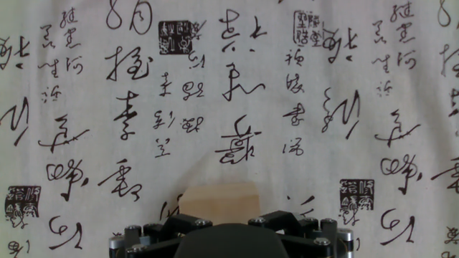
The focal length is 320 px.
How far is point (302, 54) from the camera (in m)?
0.293
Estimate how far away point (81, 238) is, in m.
0.294
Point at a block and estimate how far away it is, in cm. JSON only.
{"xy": [225, 203], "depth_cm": 23.4}
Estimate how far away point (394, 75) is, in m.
0.292
